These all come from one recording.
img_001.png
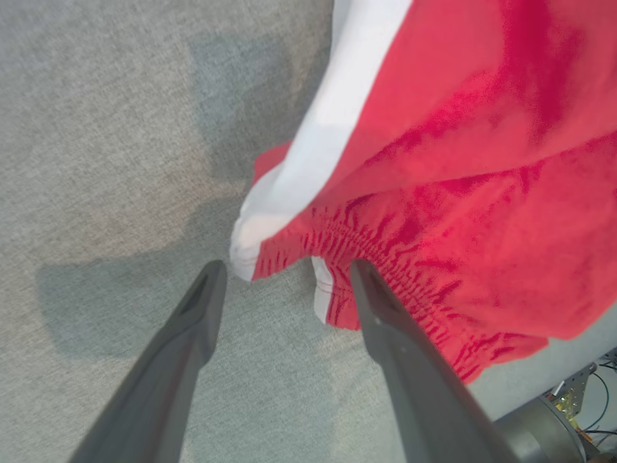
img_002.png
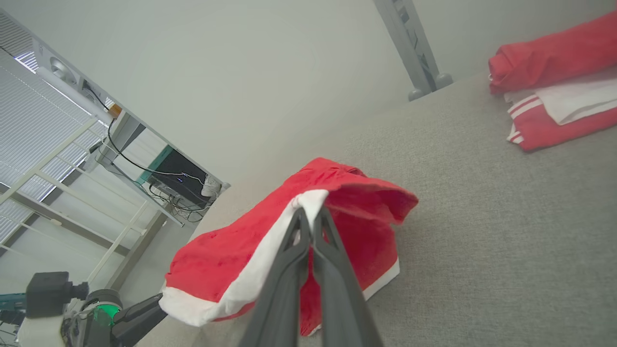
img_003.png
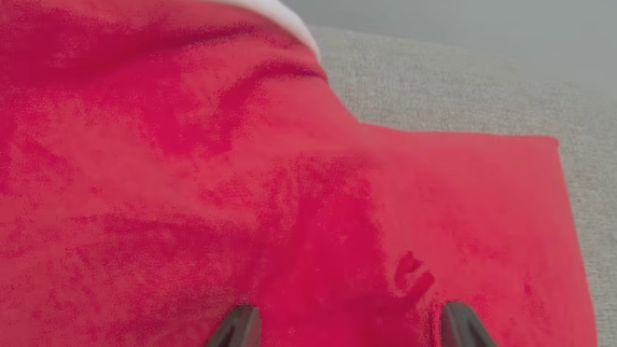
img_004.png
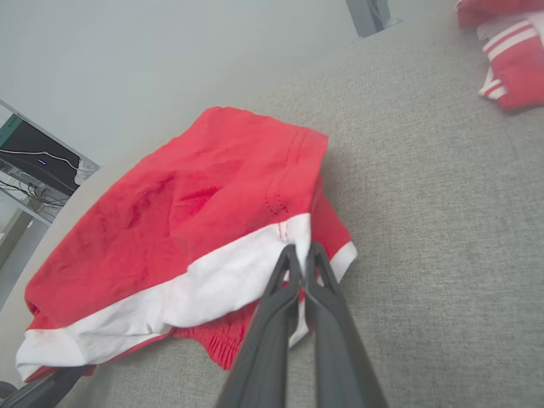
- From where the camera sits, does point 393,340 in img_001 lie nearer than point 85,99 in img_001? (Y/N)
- Y.
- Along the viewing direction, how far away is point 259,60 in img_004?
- 641mm.
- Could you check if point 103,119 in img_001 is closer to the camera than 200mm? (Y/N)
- Y.
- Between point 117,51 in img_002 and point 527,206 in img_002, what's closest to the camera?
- Point 527,206 in img_002.
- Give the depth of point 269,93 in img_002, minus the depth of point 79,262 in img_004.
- 582mm.
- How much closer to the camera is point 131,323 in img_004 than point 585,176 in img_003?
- 44mm.
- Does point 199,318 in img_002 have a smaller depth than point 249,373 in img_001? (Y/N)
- N.
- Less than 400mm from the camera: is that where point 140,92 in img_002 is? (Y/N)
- N.
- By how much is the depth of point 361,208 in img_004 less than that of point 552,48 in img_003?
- 405mm.
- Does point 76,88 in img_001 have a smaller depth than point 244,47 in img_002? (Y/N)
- Y.
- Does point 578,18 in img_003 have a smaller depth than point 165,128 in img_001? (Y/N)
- N.
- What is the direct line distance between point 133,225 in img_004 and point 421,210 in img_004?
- 169mm.
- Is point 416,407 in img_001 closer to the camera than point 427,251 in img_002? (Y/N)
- Y.
